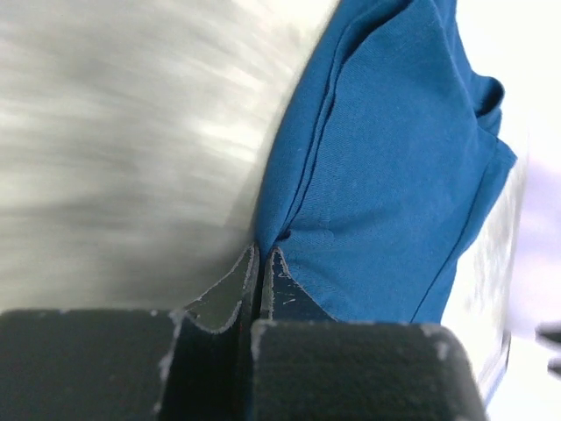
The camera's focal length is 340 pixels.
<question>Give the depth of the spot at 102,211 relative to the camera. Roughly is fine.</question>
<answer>11 cm</answer>
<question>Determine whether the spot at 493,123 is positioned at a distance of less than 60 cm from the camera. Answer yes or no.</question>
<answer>yes</answer>
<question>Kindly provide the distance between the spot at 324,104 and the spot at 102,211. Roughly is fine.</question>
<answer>10 cm</answer>
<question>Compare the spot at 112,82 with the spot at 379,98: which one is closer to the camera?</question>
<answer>the spot at 112,82</answer>
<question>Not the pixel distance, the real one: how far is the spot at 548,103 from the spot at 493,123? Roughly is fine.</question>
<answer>18 cm</answer>
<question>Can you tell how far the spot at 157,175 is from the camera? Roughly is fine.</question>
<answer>11 cm</answer>
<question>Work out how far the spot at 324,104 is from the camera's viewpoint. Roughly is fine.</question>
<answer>16 cm</answer>
